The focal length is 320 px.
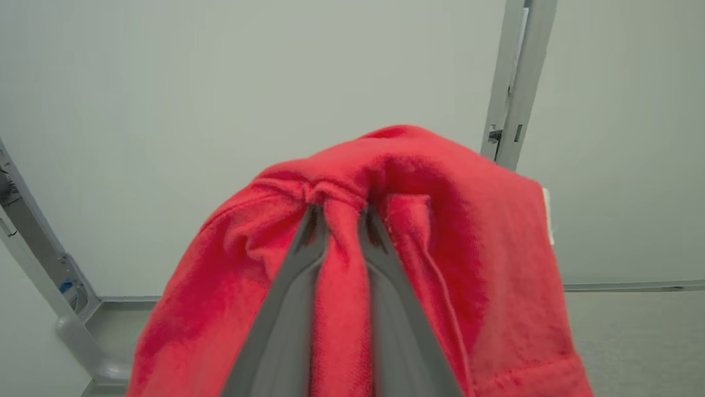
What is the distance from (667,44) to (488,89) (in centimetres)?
28.7

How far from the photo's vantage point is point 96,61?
1.701 feet

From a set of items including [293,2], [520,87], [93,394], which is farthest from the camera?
[93,394]

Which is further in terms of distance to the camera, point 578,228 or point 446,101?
point 578,228

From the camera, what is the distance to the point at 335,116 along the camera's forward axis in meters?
0.58

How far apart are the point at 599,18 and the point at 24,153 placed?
111.4cm

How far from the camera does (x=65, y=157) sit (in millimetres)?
613

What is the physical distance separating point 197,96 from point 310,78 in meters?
0.21

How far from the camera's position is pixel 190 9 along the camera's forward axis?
48.4 cm

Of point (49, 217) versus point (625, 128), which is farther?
point (49, 217)

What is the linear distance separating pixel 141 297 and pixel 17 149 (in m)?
0.46

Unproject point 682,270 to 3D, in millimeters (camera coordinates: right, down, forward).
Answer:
(773, 169, 760)

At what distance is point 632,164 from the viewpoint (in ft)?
2.05

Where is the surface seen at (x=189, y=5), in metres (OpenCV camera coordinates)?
(-0.264, -0.314, 0.481)

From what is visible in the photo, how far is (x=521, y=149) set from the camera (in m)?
0.61

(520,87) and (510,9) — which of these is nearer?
(510,9)

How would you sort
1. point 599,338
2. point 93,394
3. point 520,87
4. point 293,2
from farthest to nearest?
point 93,394
point 520,87
point 293,2
point 599,338

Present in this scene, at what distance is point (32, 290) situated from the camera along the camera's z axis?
496 mm

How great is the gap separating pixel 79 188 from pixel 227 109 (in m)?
0.41

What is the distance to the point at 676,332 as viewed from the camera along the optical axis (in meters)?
0.38

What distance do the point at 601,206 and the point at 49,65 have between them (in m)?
1.11

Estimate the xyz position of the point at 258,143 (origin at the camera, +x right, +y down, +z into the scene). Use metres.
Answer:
(-0.184, -0.108, 0.604)

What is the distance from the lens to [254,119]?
580 mm
